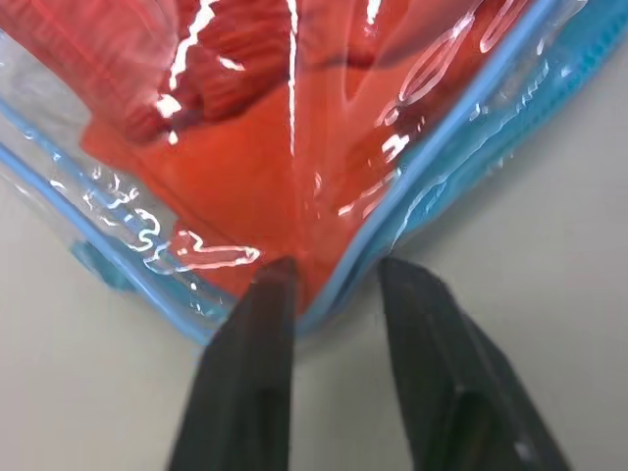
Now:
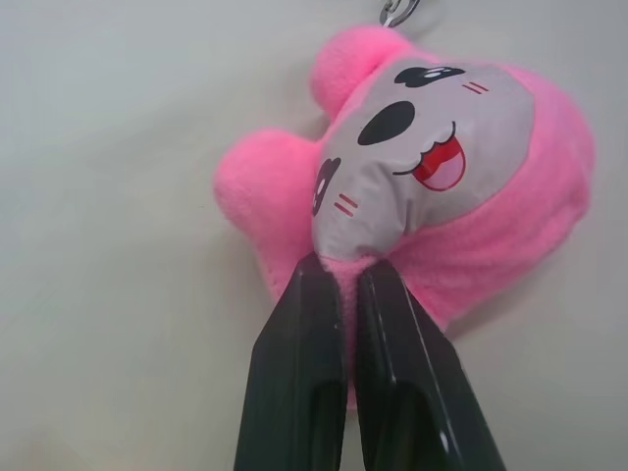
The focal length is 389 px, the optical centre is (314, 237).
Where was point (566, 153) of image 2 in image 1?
out of view
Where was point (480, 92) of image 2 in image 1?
out of view
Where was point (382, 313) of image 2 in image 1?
on the gripper
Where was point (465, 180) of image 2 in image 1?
out of view
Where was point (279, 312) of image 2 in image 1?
on the gripper
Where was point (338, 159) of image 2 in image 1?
out of view
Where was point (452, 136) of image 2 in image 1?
out of view
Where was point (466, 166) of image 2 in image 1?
out of view
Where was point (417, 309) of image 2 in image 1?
on the gripper
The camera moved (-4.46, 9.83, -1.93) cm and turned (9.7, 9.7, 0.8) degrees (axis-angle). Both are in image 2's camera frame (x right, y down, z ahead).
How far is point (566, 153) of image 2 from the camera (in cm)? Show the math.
Match in image 1: out of view, so can't triangulate
Depth: about 9.0 cm
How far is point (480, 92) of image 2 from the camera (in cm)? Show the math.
Match in image 1: out of view, so can't triangulate
Depth: about 8.7 cm
